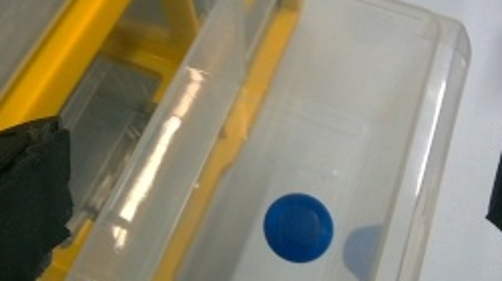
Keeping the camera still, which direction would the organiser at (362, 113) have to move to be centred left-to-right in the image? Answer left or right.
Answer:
left
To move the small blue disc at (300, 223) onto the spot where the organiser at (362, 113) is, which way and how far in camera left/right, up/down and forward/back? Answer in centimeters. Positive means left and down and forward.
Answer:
(-2.9, -4.5, 1.3)
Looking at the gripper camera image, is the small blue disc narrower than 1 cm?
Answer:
No.
